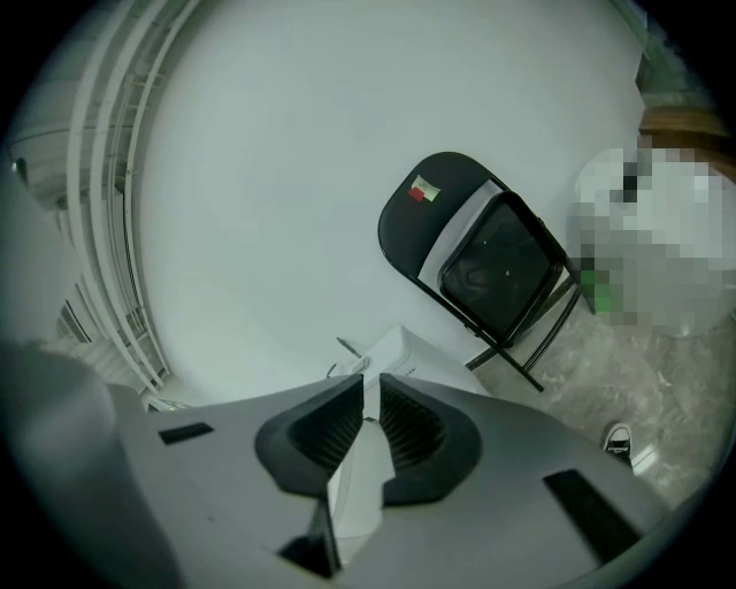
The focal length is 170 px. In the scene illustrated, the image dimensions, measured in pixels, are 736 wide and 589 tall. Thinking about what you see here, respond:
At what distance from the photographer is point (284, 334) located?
34.21 inches

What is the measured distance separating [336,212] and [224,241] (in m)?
0.578

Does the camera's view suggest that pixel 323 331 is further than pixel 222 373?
No

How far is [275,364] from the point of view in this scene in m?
0.984

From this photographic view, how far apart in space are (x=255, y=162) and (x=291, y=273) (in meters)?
0.488

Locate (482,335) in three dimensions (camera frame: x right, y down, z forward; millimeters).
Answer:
(385, 152, 521)

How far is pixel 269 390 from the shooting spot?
1.125 meters

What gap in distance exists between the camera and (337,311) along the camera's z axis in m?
0.784

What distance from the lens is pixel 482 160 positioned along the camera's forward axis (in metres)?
0.457

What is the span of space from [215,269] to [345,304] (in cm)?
73.2

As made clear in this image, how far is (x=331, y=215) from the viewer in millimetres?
609

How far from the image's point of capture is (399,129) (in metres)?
0.450

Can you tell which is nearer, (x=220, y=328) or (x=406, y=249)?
(x=406, y=249)

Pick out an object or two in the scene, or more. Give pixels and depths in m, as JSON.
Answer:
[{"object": "chair", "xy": [495, 258], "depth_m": 0.490}]

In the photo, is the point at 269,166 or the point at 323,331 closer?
the point at 269,166

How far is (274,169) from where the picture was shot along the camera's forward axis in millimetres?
540

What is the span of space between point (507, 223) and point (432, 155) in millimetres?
328

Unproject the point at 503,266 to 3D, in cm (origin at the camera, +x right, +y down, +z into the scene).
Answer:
(45.0, -8.1, 49.7)
